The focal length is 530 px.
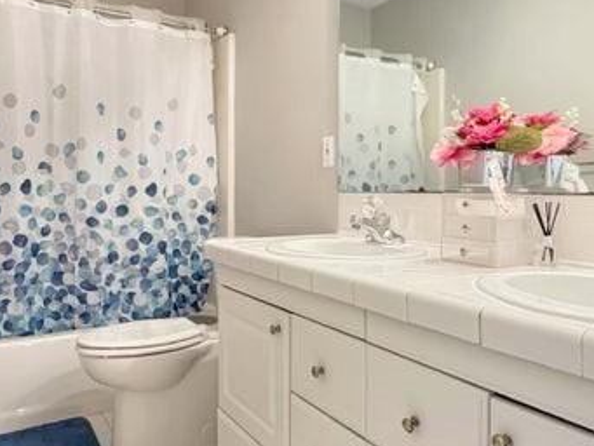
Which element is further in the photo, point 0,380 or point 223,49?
point 223,49

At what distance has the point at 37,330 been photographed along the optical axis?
2277 mm

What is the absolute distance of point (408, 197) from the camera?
1635mm

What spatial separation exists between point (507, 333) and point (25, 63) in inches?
86.8

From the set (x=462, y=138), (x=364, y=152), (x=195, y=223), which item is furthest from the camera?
(x=195, y=223)

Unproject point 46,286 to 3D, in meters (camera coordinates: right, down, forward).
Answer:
(-1.04, 0.26, 2.28)

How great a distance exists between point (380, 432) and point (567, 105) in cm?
83

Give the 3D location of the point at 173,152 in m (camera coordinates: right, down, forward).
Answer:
(-0.58, -0.34, 2.50)

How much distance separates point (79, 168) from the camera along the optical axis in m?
2.31

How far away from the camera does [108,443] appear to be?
2073mm

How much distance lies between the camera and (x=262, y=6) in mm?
2280

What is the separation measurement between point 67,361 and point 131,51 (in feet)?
4.50

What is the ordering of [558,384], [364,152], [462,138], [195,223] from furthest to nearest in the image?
[195,223]
[364,152]
[462,138]
[558,384]

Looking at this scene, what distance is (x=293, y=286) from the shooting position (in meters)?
1.22

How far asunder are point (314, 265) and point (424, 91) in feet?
2.38

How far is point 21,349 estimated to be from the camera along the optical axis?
2.18 m

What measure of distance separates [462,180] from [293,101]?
0.89m

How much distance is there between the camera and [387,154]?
170 centimetres

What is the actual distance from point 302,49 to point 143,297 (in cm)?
131

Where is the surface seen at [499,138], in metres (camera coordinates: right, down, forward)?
(0.47, -0.20, 1.20)

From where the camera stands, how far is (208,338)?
6.72ft

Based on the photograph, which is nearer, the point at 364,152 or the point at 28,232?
the point at 364,152
